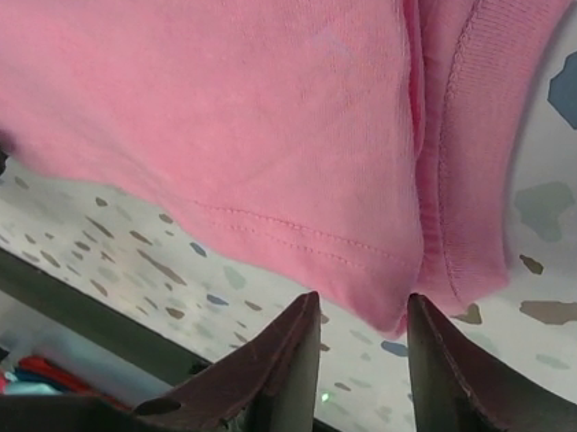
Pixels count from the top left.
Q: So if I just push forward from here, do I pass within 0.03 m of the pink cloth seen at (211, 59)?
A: no
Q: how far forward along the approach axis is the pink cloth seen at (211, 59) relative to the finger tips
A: 3.1 cm
